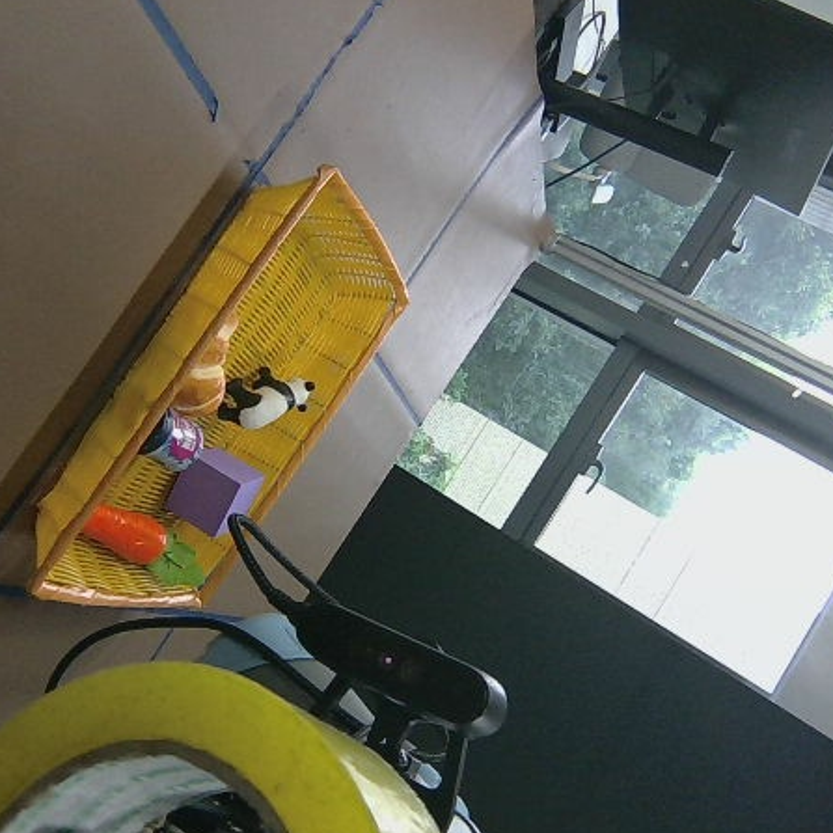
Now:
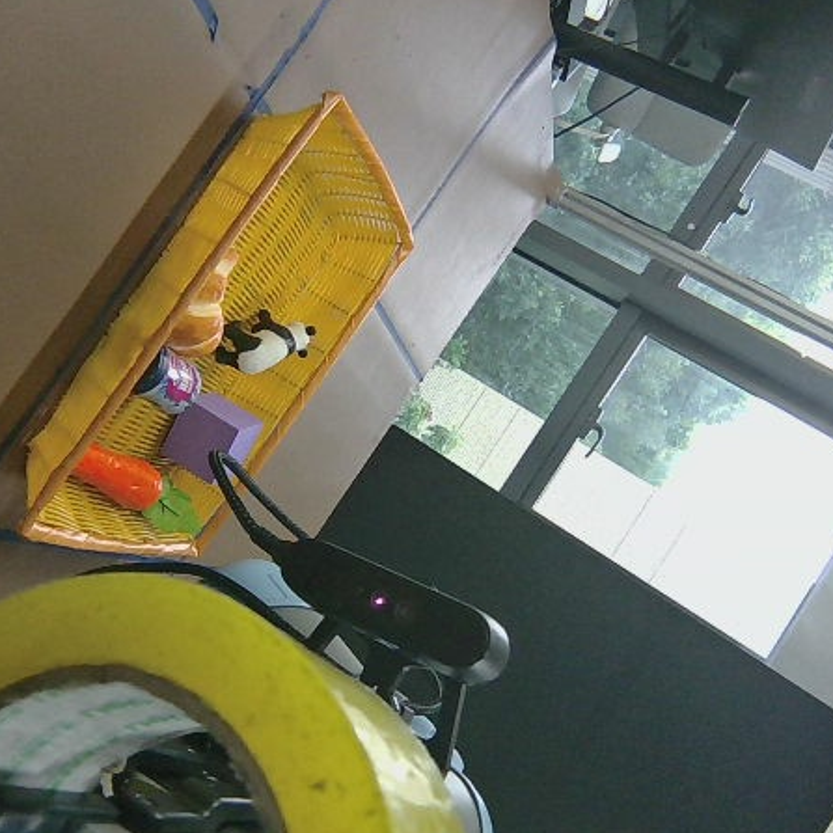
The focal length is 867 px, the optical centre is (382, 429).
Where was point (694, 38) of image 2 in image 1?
[678, 93]
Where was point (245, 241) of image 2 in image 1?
[245, 304]
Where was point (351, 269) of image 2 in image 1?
[348, 324]
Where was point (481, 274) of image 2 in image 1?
[477, 320]
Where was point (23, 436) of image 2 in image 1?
[32, 497]
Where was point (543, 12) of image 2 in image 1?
[531, 73]
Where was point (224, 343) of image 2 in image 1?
[226, 400]
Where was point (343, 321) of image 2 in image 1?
[342, 375]
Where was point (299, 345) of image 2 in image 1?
[298, 400]
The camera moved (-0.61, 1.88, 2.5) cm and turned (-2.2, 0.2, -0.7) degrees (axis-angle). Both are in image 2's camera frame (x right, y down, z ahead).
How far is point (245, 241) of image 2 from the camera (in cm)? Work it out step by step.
In image 1: (245, 304)
Lens distortion: small
With the camera's turn undone = (245, 304) rotated by (2.2, -0.2, 0.7) degrees = (243, 268)
Shift in y = 268 - 241 = 27 px
Pixels from centre = 268 - 429 = -161 px
Depth = (focal length · move down - pixels from centre · move ahead) / shift = (867 · 1.88 - (-161) · 2.5) / 27 = (1629.96 - (-402.5)) / 27 = 2032.46 / 27 = 75.3 cm
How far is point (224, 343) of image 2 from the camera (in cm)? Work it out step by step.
In image 1: (226, 400)
Lens distortion: small
With the camera's turn undone = (226, 400) rotated by (2.2, -0.2, 0.7) degrees = (223, 365)
Shift in y = 365 - 343 = 22 px
Pixels from centre = 365 - 429 = -64 px
Depth = (focal length · move down - pixels from centre · move ahead) / shift = (867 · 1.88 - (-64) · 2.5) / 22 = (1629.96 - (-160)) / 22 = 1789.96 / 22 = 81.4 cm
